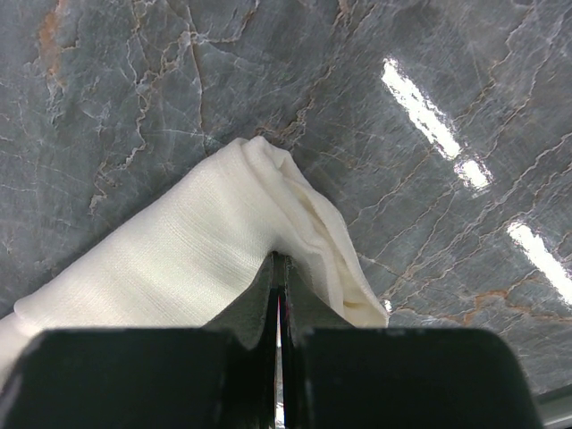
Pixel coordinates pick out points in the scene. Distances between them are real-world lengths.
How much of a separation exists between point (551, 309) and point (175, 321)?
170mm

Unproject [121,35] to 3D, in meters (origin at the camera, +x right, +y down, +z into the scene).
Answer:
(-0.058, -0.064, 0.123)

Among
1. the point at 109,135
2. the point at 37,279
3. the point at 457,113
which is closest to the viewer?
the point at 457,113

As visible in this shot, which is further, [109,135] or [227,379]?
[109,135]

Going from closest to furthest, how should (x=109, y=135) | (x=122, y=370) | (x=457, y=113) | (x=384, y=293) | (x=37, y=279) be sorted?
(x=122, y=370) < (x=457, y=113) < (x=109, y=135) < (x=384, y=293) < (x=37, y=279)

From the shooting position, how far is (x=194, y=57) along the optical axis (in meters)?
0.123

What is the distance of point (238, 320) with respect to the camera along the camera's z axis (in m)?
0.082

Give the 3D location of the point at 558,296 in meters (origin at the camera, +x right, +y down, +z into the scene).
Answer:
(0.120, 0.035, 0.151)

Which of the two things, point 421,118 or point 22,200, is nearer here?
point 421,118

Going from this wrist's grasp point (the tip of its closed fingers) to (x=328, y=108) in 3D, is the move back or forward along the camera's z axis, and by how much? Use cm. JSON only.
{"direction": "back", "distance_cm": 2.3}

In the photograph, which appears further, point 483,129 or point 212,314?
point 212,314

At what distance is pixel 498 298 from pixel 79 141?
0.640 feet

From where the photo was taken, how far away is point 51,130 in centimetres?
14.4

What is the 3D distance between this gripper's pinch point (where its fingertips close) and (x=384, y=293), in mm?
53

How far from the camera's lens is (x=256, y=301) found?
9.4 cm

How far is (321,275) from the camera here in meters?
0.143

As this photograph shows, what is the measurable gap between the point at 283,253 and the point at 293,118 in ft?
0.171

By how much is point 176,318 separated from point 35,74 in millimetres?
114

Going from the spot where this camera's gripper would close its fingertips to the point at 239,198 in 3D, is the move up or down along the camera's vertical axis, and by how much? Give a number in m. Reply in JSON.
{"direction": "up", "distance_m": 0.027}

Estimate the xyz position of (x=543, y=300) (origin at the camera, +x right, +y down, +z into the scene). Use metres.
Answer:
(0.115, 0.038, 0.154)

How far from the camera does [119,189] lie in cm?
15.4

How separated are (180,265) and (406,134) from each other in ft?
0.337

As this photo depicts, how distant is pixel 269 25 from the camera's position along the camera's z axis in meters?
0.115

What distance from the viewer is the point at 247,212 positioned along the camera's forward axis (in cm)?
13.2

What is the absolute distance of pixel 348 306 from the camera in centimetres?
15.0

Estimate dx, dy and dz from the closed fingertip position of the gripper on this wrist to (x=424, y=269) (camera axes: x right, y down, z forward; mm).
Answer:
(64, 3, 5)
